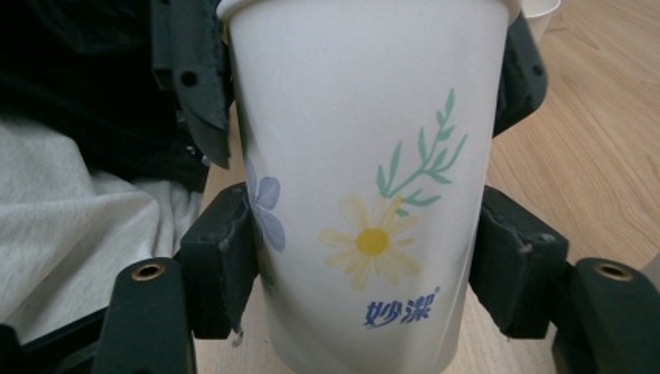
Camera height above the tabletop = 208 mm
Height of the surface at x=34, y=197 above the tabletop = 76 mm
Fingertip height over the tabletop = 119 mm
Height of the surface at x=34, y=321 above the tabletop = 45 mm
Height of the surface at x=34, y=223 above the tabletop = 78 mm
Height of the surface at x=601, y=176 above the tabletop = 0 mm
